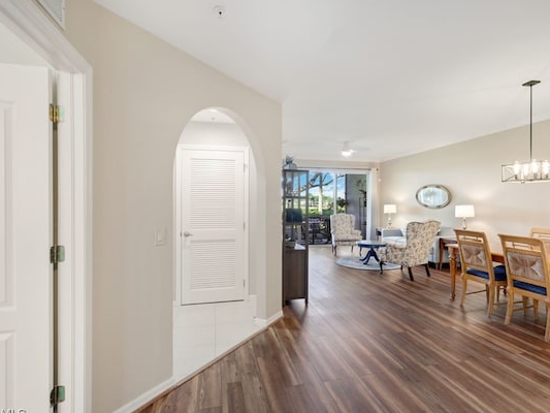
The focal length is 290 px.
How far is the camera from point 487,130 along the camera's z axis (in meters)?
5.08

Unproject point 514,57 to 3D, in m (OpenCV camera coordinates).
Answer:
(2.15, -1.34, 2.50)

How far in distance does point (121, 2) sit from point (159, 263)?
1623 mm

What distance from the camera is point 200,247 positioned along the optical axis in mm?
3770

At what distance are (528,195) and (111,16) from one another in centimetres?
590

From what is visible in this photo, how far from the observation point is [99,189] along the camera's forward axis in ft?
5.56

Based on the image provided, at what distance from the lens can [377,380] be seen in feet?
7.01

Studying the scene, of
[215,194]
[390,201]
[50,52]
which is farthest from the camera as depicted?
[390,201]

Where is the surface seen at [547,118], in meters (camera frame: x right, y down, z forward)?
(4.16, -1.35, 4.22)

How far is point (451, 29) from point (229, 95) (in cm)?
185

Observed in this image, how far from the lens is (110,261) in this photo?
1757 millimetres

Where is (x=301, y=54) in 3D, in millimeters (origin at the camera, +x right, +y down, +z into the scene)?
(218, -1220, 2286)

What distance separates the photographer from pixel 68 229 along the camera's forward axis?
1542mm

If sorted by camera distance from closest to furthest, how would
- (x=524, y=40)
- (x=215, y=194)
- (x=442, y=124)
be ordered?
(x=524, y=40), (x=215, y=194), (x=442, y=124)

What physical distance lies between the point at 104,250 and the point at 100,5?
1.43m

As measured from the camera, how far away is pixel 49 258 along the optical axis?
1.47 metres

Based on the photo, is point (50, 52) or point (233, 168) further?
point (233, 168)

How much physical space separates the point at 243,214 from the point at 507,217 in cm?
462

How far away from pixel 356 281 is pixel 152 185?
13.1 ft

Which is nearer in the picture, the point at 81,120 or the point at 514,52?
the point at 81,120

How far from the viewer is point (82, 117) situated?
156cm

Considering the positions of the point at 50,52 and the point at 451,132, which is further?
the point at 451,132

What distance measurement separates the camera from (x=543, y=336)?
2787mm
